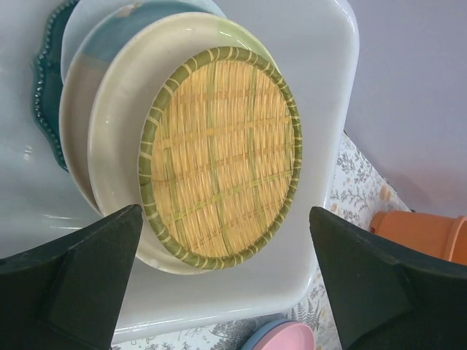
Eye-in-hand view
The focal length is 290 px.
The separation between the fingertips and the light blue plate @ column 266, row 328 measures 37 cm.
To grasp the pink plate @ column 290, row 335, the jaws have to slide right.
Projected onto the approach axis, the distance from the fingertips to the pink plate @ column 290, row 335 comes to 2 cm.
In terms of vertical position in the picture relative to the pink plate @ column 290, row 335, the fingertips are further up.
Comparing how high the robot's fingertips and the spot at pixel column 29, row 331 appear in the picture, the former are higher.
